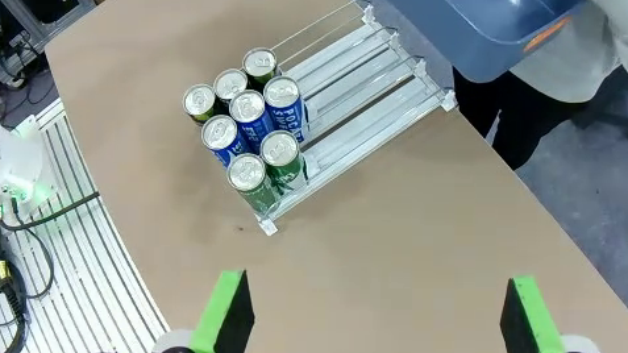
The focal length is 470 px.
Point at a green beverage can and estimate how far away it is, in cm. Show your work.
Position in the image: (283, 160)
Opposite edges: (266, 168), (300, 154)
Size in the image = sqrt((300 - 266)^2 + (168 - 154)^2) = 37 px
True size ≈ 5.0 cm
Depth = focal length * true size / size in the image = 470 * 5.0 / 37 = 63.5 cm
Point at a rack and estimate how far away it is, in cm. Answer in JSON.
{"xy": [365, 91], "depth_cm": 81.1}
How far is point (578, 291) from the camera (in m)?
0.686
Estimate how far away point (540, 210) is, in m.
0.738
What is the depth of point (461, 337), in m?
0.663
